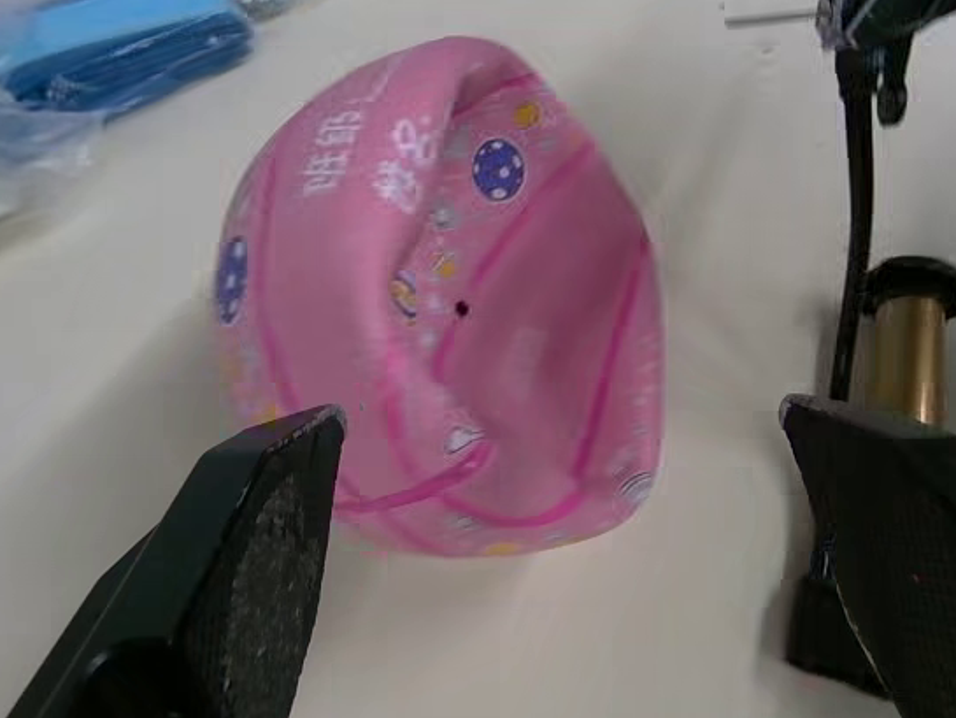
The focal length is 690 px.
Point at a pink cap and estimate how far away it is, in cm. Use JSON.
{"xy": [521, 353], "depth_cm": 24.2}
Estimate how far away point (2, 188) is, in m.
0.339
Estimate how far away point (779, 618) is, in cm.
20.4
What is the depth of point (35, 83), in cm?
39.1
